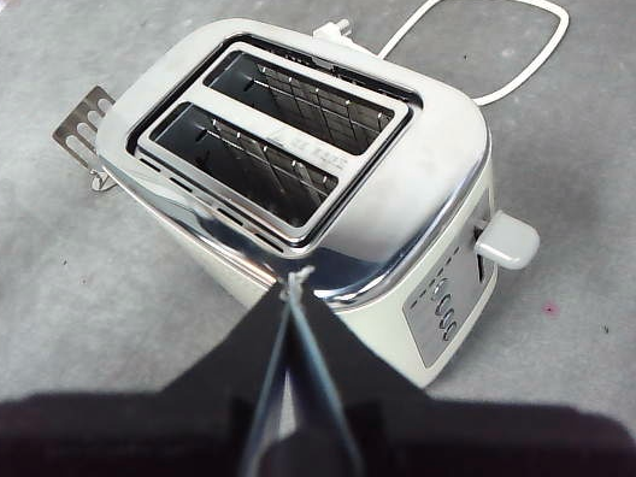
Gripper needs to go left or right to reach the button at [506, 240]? right
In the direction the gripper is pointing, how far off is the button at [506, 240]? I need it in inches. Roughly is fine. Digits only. 6
